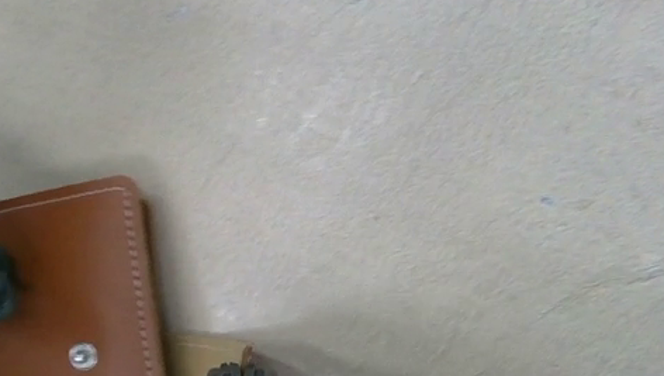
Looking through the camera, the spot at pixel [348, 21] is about 7 inches away.
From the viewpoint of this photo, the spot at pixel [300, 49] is 7 inches away.
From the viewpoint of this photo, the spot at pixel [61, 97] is 8 inches away.
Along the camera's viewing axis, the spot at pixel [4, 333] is 7 inches out.
